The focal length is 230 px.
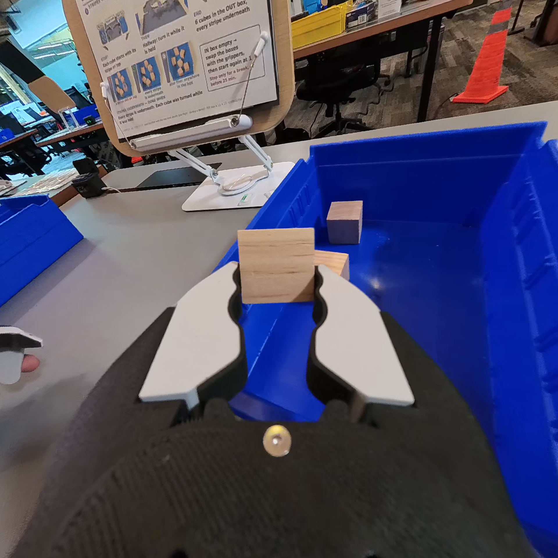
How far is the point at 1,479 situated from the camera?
21.9 cm

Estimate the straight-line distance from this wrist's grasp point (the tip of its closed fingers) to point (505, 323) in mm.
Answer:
177

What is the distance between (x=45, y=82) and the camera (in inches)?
75.48

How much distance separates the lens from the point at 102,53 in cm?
34.5

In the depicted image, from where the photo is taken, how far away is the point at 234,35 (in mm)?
280

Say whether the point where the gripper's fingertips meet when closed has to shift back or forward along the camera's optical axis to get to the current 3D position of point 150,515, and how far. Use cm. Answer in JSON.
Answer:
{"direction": "back", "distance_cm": 10.5}

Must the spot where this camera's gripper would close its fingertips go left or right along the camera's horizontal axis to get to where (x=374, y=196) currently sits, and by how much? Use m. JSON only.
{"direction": "right", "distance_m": 0.123}

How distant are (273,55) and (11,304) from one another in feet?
1.92

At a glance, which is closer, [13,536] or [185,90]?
[13,536]

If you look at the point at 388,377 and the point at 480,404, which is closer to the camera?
the point at 388,377

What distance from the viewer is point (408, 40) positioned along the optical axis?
1.18 m

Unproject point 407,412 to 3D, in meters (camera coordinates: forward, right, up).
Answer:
(0.060, 0.033, -0.035)

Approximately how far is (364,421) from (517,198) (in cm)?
25.5

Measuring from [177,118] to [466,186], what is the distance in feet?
1.27

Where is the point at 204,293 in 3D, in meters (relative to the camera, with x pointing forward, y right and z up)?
(0.102, -0.032, -0.006)

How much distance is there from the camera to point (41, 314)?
1.236ft

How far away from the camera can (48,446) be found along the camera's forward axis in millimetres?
229

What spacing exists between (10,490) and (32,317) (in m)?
0.26

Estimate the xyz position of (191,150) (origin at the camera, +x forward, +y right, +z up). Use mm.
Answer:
(3151, -1176, 1723)

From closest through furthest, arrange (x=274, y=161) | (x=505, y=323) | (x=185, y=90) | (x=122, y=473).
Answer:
(x=122, y=473) → (x=505, y=323) → (x=185, y=90) → (x=274, y=161)

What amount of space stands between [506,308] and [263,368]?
20.4 centimetres

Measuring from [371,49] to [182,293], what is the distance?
67.60 inches

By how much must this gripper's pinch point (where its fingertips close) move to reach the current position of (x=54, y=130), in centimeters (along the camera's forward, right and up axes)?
(472.2, -466.8, 307.8)

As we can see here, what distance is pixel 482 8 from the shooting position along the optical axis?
451.6cm

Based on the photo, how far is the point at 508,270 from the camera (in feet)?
0.62

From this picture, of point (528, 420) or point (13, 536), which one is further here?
point (13, 536)

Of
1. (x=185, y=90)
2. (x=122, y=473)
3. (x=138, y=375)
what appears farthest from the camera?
(x=185, y=90)
